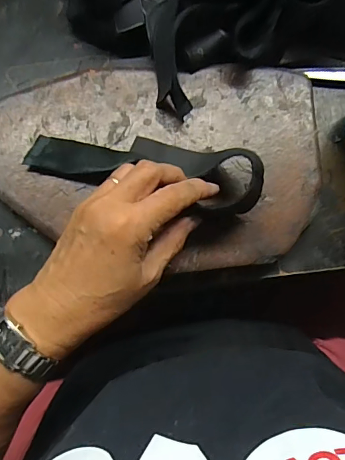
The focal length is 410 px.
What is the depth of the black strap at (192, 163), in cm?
32.1
